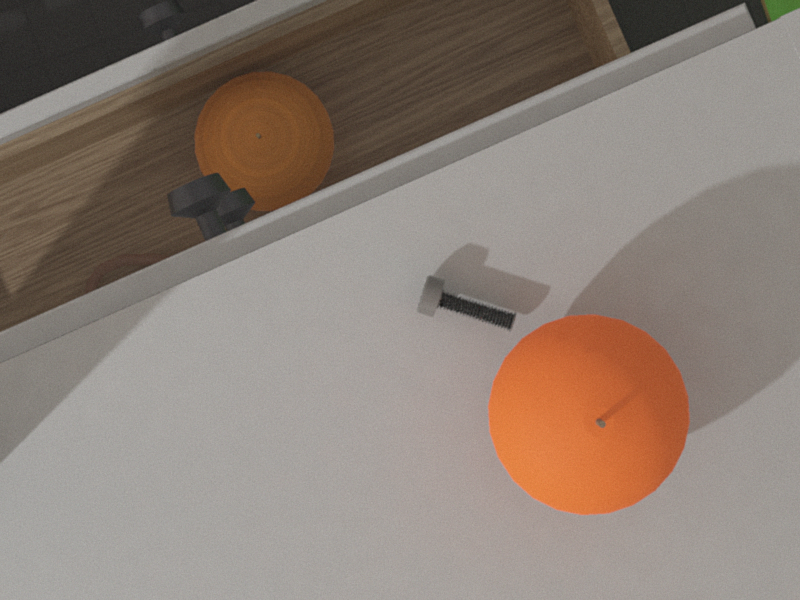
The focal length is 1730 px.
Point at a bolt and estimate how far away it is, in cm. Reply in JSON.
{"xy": [460, 305], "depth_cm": 65.6}
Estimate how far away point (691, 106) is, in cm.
66.5
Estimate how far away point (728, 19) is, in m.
0.680
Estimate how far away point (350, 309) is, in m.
0.666
